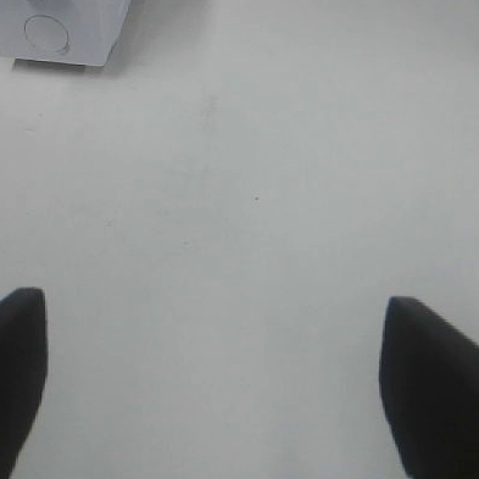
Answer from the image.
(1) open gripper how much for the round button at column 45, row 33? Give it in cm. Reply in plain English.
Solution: 3 cm wide.
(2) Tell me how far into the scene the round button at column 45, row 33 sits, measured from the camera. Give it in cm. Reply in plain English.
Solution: The round button at column 45, row 33 sits about 49 cm away.
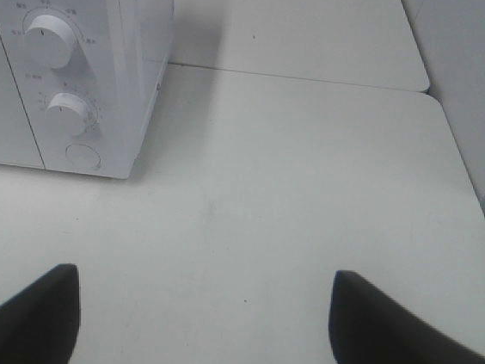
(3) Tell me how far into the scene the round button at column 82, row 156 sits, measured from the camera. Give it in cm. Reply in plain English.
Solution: The round button at column 82, row 156 sits about 44 cm away.
